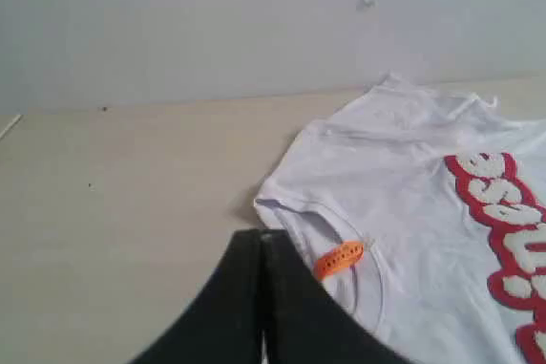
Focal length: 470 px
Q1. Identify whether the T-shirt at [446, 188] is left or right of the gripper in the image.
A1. The T-shirt at [446, 188] is positioned to the gripper's right.

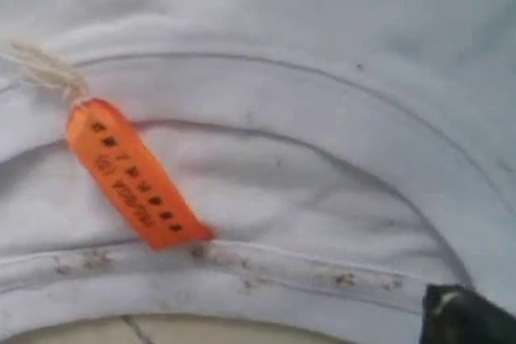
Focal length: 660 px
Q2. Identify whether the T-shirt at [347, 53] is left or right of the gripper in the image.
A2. The T-shirt at [347, 53] is positioned to the gripper's right.

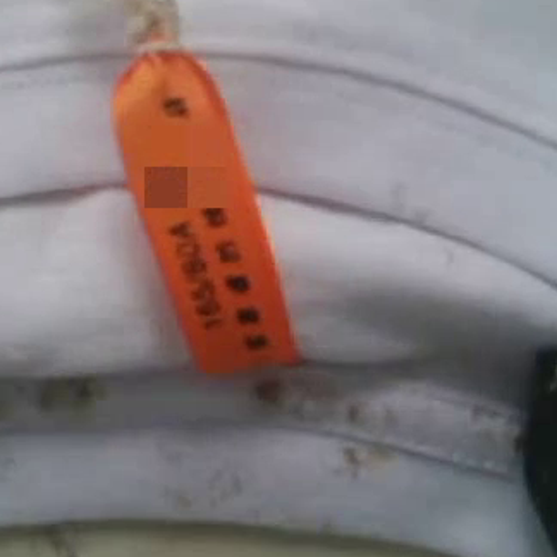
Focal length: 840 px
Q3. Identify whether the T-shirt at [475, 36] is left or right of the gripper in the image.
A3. The T-shirt at [475, 36] is positioned to the gripper's right.

